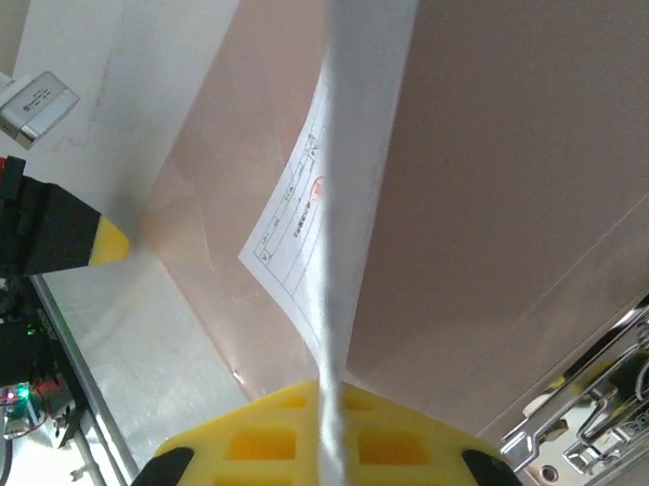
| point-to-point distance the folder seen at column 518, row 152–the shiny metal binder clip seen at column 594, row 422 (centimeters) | 10 |
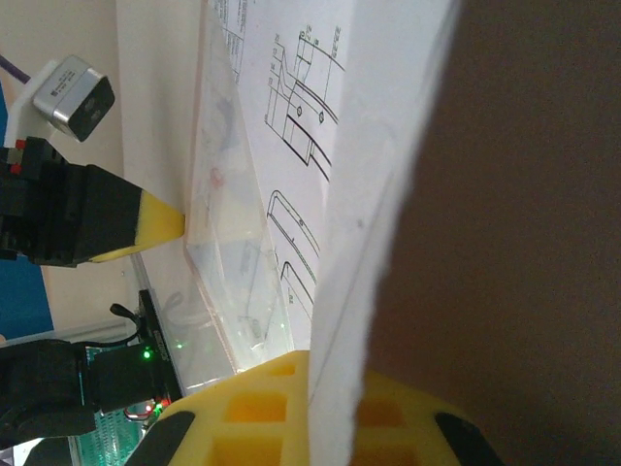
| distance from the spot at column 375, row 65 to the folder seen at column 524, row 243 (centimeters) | 5 |
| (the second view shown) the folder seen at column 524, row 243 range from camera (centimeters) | 6 |
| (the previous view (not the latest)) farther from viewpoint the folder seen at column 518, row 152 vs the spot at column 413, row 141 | spot at column 413, row 141 |
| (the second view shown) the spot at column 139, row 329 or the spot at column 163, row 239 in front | spot at column 163, row 239 |
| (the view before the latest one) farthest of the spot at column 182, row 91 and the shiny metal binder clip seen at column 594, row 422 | spot at column 182, row 91 |
